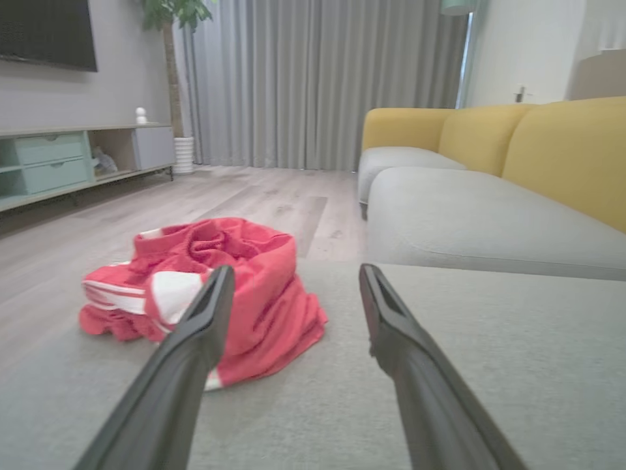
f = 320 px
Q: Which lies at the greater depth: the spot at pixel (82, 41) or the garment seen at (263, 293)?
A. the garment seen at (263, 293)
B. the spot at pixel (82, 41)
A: B
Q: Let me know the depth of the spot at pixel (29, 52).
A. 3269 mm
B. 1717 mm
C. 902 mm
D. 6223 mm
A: B
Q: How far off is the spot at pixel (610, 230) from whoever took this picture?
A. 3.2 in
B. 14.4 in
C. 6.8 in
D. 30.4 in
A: D
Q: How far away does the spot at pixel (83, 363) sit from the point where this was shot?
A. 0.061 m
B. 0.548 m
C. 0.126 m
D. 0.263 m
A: D
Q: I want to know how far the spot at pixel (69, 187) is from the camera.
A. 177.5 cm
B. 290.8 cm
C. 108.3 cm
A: A
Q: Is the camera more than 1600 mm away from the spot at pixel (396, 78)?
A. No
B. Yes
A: B
